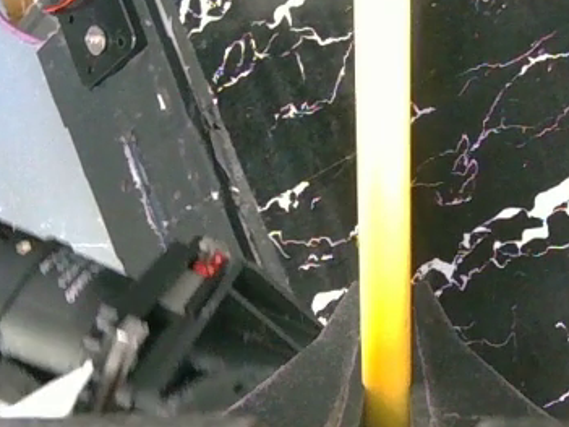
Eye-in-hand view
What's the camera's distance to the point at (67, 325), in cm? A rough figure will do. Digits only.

24

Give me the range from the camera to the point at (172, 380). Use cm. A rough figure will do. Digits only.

23

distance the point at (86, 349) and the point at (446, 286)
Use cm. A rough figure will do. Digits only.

20

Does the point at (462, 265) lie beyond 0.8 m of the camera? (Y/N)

N.

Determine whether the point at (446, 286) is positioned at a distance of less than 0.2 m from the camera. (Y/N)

N.

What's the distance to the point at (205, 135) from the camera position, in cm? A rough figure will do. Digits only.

47

